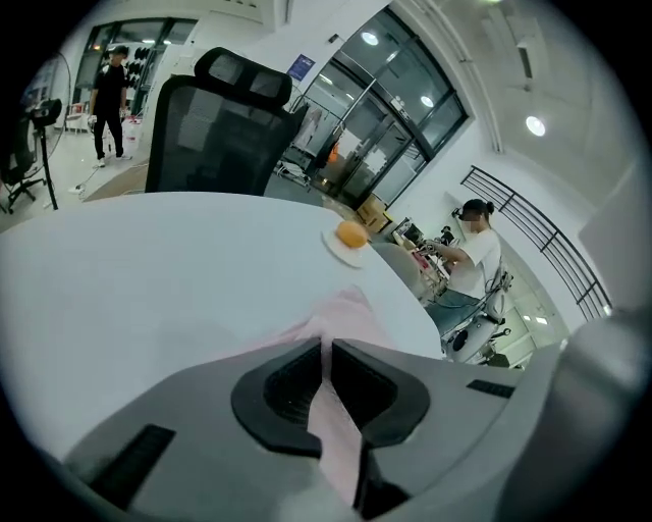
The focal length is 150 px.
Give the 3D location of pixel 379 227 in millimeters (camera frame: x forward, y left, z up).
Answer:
(3997, -1457, 994)

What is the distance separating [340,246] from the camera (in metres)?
0.425

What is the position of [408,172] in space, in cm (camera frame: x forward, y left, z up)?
(387.5, -245.3, 274.4)

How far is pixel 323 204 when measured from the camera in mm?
3157

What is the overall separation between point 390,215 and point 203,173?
15.950ft

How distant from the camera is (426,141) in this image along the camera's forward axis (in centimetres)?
310.1

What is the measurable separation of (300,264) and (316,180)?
3.854m

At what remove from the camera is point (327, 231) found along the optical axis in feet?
1.444

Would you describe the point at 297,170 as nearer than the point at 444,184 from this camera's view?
Yes

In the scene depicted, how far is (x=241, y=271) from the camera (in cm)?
20.5

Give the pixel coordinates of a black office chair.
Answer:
(219, 112)

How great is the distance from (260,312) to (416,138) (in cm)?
508.0

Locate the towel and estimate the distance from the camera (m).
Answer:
[341, 312], 0.263 m

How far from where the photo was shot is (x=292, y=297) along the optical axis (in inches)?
9.01

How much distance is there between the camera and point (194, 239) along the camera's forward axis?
0.607 ft

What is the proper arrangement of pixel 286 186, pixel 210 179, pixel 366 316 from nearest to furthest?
pixel 366 316 < pixel 210 179 < pixel 286 186

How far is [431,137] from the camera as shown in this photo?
121.07 inches

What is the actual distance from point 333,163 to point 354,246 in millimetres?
3730

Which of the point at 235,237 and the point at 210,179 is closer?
the point at 235,237
